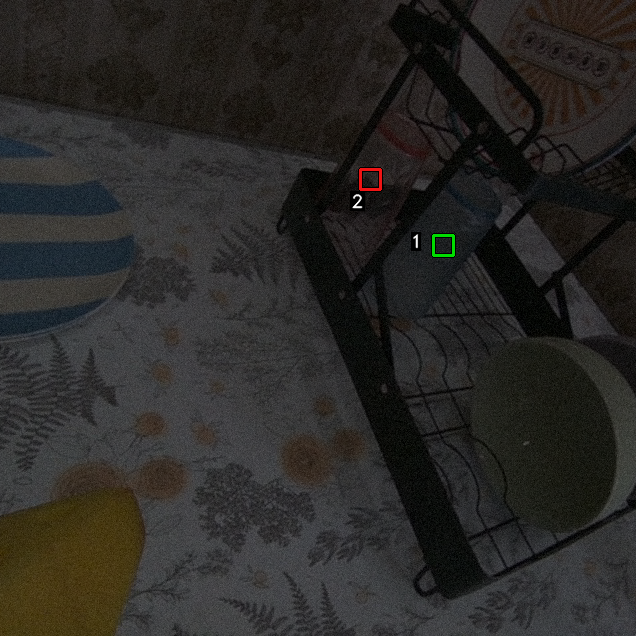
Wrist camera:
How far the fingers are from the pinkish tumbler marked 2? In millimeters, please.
Approx. 412 millimeters
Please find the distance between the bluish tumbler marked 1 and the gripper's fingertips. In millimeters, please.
Approx. 389 millimeters
